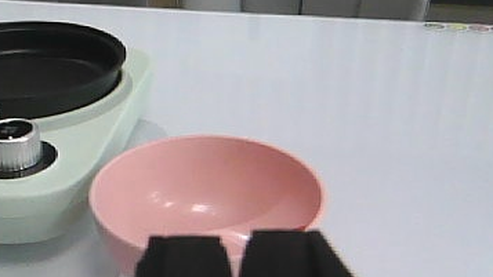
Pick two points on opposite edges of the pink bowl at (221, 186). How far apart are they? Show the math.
Real span ~ 12.9 cm
Edges: (93, 209), (323, 197)
Span in pixels = sqrt((323 - 93)**2 + (209 - 197)**2) = 230 px
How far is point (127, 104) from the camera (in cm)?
49.3
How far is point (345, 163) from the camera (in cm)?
54.1
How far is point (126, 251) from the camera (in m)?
0.343
